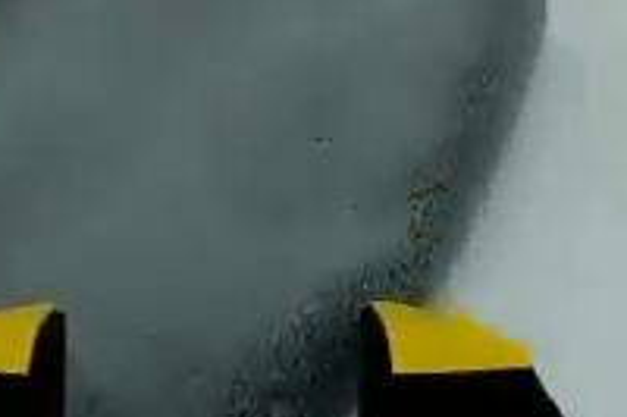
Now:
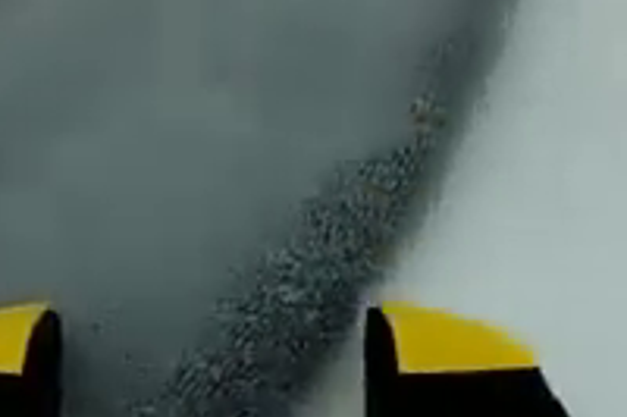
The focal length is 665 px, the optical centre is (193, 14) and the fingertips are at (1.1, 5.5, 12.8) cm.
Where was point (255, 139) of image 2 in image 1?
[255, 233]
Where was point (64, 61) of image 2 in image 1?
[60, 141]
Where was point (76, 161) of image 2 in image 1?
[78, 235]
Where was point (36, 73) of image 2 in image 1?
[31, 152]
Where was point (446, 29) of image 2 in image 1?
[451, 130]
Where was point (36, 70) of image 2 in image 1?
[31, 149]
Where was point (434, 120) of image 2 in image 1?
[433, 236]
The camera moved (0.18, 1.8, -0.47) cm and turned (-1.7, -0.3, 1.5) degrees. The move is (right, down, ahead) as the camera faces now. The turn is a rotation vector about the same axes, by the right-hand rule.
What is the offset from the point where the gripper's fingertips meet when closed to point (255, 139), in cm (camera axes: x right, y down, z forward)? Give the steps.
In image 1: (255, 233)
Lens distortion: too large to triangulate
Estimated depth ≈ 14.2 cm
Right of the camera = (x - centre x) · depth / focal length = (255 - 193) · 14.2 / 665 = 1.3 cm
Down from the camera = (y - centre y) · depth / focal length = (139 - 14) · 14.2 / 665 = 2.7 cm
From the fingertips = (right, down, depth) - fingertips = (1.3, 2.7, 14.2) - (1.1, 5.5, 12.8) = (0.2, -2.8, 1.4) cm
Is that point where the fingertips would close? no
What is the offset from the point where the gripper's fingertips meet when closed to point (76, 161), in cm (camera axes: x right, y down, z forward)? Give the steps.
In image 1: (78, 235)
Lens distortion: too large to triangulate
Estimated depth ≈ 15.4 cm
Right of the camera = (x - centre x) · depth / focal length = (76 - 193) · 15.4 / 665 = -2.7 cm
Down from the camera = (y - centre y) · depth / focal length = (161 - 14) · 15.4 / 665 = 3.4 cm
From the fingertips = (right, down, depth) - fingertips = (-2.7, 3.4, 15.4) - (1.1, 5.5, 12.8) = (-3.8, -2.1, 2.6) cm
Is that point where the fingertips would close? no
